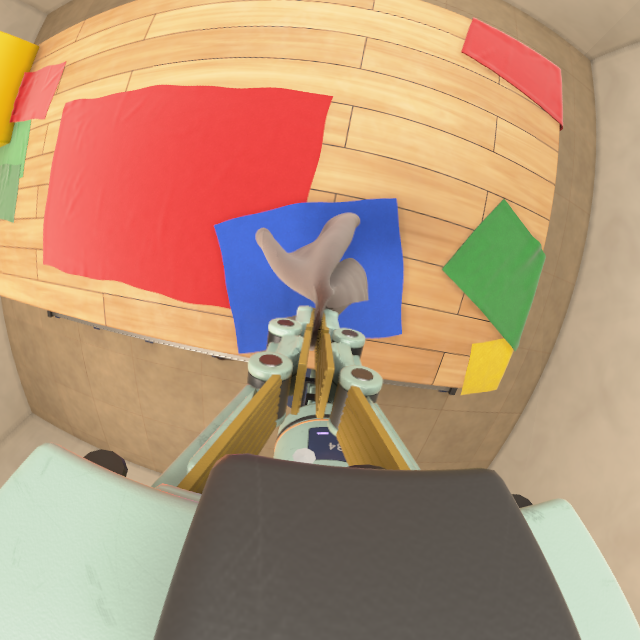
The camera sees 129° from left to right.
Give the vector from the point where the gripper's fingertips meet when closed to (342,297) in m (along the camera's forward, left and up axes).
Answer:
(0.051, -0.024, 0.033)

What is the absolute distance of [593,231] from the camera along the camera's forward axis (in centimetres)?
115.7

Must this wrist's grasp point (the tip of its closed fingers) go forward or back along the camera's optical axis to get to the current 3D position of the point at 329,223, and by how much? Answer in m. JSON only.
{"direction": "forward", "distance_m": 0.246}

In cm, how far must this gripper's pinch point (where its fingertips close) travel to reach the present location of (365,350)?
46.0

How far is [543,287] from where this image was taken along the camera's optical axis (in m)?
1.352

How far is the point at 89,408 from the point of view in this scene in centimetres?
170.4

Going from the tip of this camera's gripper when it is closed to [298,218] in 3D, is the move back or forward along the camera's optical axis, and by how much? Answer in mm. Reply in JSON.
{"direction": "forward", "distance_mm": 340}

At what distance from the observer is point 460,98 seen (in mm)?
443

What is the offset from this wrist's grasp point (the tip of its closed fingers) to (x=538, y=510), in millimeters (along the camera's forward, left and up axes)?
(-168, -50, -27)

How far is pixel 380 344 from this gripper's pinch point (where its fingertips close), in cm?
46.3

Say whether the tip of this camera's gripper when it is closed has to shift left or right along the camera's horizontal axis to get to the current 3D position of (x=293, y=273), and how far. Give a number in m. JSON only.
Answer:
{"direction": "left", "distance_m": 0.020}

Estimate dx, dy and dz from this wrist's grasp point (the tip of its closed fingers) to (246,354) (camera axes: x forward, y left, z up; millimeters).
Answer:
(449, 170, -69)

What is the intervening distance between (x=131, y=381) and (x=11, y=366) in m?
1.742

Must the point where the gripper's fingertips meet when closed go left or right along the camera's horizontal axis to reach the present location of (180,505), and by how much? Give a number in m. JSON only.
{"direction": "left", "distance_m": 0.018}

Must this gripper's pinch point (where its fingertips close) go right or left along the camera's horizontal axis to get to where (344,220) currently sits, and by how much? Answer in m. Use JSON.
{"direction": "right", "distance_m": 0.039}

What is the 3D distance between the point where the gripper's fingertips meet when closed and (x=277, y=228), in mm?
408

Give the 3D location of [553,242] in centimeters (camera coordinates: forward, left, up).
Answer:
(125.5, -140.2, 46.5)

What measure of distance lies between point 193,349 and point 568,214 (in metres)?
2.386

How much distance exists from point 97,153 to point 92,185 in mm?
85

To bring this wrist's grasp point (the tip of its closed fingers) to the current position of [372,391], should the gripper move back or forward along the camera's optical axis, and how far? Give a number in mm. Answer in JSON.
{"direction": "back", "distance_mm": 82}
